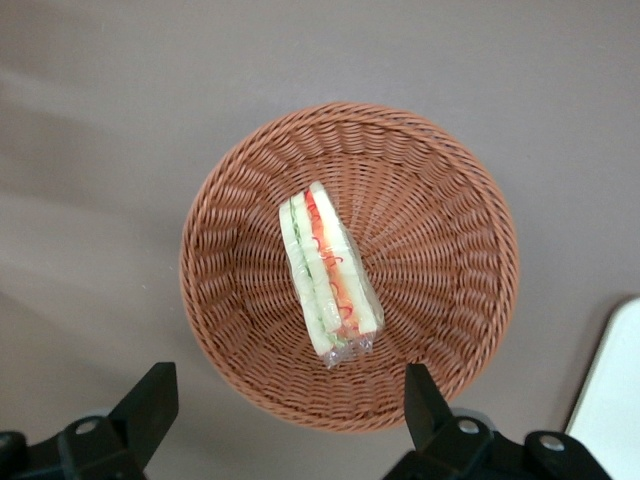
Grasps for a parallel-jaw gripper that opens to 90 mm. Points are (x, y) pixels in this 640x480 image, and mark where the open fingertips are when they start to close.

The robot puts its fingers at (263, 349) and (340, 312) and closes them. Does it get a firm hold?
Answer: No

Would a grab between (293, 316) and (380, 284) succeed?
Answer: Yes

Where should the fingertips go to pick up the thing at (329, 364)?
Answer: [[285, 313], [382, 274]]

